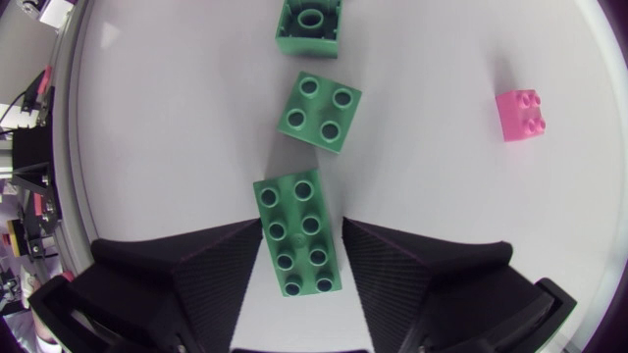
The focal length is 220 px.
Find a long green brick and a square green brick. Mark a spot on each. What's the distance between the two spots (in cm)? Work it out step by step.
Long green brick: pixel (299, 245), depth ≈ 9.9 cm
Square green brick: pixel (319, 111), depth ≈ 9.9 cm
Difference in the image plane ≈ 6.2 cm
Depth difference = 9.9 − 9.9 = 0.0 cm
Straight-line distance = √(difference in the image plane² + depth difference²) = √(6.2² + 0.0²) = 6.2 cm
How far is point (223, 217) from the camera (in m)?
0.125
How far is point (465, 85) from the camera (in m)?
0.107
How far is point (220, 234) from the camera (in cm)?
6.6
